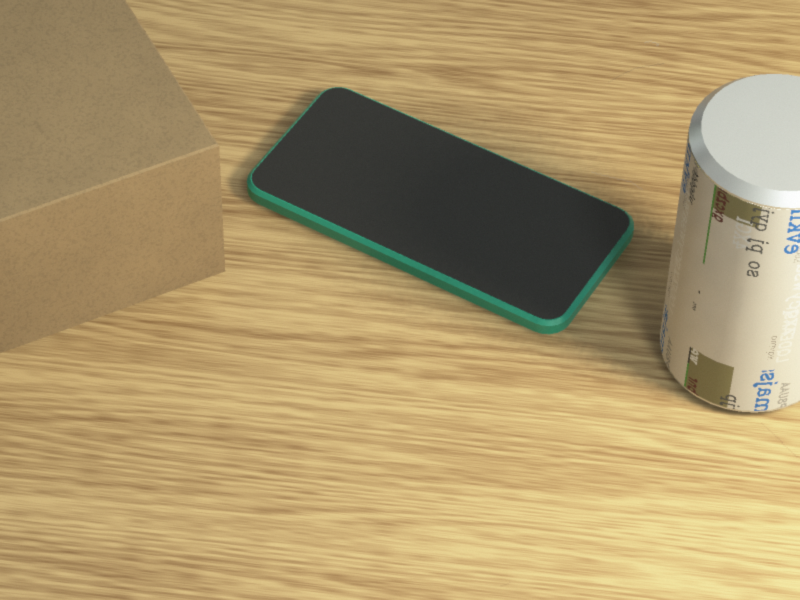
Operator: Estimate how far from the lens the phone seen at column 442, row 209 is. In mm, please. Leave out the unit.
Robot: 1085
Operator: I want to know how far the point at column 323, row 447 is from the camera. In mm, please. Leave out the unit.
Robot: 1016
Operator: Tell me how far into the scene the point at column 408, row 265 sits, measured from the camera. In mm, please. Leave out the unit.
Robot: 1068
